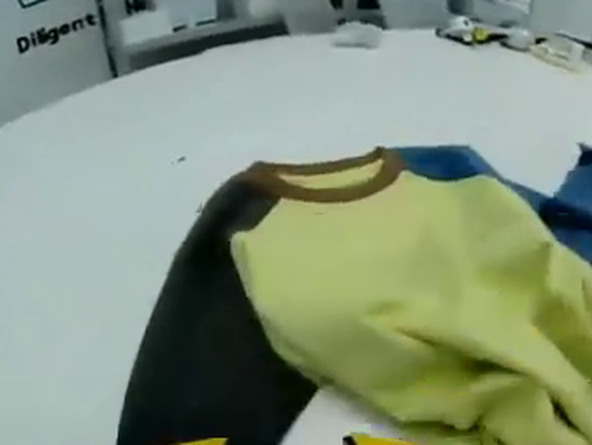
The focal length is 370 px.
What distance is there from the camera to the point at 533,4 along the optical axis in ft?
11.960

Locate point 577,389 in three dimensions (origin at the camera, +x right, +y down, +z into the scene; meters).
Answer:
(0.122, 0.067, 0.114)

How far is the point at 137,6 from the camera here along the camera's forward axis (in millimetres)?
2018

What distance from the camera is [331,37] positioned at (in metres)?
0.977

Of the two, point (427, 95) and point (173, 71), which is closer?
point (427, 95)

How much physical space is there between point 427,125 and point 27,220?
468 mm

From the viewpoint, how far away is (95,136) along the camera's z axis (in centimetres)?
47.5

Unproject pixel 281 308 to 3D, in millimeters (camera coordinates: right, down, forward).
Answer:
(-7, 45, 193)

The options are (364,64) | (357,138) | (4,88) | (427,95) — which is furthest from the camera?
(4,88)

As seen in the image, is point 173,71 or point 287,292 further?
point 173,71

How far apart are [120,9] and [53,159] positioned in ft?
7.131

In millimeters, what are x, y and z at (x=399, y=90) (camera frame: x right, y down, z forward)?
(161, -210, 546)

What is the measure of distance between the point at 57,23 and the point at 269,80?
2118 millimetres

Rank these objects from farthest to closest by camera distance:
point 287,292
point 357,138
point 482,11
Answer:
point 482,11 > point 357,138 > point 287,292

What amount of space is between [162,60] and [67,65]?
645 mm

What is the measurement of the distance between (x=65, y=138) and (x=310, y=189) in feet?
1.411

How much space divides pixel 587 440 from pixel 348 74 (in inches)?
24.97

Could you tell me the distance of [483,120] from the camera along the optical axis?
1.494 feet

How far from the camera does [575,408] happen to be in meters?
0.109

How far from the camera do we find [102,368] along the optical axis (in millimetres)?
183

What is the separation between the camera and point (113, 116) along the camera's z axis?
53.7cm

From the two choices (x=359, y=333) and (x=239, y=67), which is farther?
(x=239, y=67)

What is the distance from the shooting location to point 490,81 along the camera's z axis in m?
0.638
